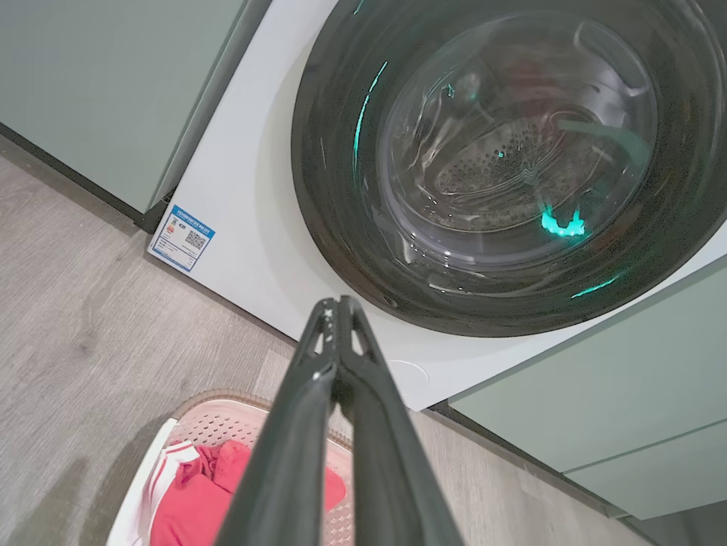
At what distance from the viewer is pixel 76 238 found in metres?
0.575

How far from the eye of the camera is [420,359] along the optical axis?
67.7 centimetres

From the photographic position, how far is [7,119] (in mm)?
499

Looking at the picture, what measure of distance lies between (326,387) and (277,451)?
1.9 cm

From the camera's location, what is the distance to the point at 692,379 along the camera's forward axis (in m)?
0.657

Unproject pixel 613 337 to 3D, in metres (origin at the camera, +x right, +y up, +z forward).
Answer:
(0.413, -0.107, 0.612)

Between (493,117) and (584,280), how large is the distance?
240 millimetres

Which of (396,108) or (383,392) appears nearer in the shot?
(383,392)

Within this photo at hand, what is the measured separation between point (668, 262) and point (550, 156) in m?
0.189

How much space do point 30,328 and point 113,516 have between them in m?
0.267

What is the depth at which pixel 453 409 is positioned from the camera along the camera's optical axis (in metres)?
0.794

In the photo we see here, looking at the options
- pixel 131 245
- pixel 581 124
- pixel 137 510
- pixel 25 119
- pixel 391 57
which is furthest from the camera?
pixel 131 245

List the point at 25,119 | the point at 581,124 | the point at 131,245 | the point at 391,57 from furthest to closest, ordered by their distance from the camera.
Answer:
the point at 131,245
the point at 25,119
the point at 581,124
the point at 391,57

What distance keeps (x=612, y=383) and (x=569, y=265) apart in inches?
13.68

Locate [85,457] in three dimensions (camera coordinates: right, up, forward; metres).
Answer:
(-0.336, -0.223, 0.415)

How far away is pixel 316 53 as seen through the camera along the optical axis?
1.203 ft

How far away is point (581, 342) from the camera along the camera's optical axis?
2.056 feet

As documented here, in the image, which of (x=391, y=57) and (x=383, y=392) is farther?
(x=391, y=57)

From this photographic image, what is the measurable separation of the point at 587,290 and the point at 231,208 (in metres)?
0.497

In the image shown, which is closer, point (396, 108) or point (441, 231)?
point (396, 108)

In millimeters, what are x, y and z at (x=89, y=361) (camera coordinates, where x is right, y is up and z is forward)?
(-376, -121, 481)

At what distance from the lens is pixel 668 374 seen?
654 mm

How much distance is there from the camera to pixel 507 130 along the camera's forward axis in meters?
0.440
